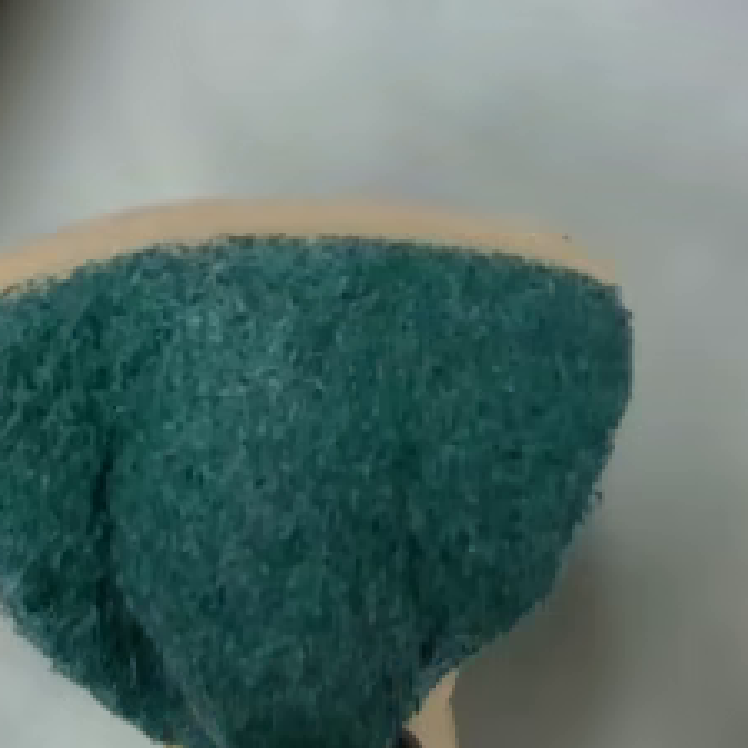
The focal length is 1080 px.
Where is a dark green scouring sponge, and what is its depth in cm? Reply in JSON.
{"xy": [250, 410], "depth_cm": 7.8}
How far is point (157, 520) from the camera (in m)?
0.08
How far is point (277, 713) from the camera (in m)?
0.08
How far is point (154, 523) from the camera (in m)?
0.08
